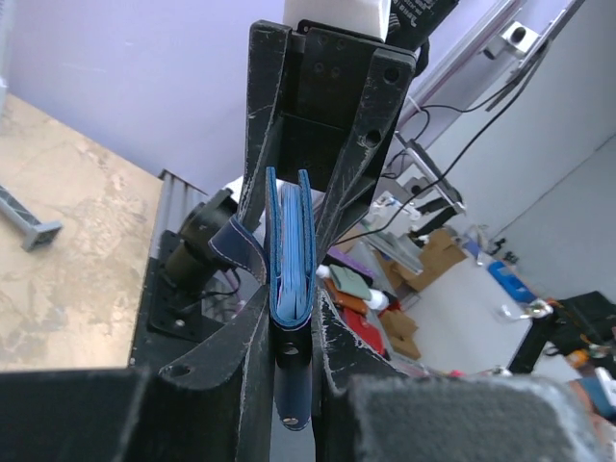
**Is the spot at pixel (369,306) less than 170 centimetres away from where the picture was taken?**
yes

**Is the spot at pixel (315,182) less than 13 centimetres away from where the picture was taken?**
no

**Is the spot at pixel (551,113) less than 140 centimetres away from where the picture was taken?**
no

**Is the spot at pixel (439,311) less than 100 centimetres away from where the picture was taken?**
no

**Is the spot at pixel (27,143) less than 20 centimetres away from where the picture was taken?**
no

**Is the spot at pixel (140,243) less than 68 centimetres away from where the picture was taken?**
yes

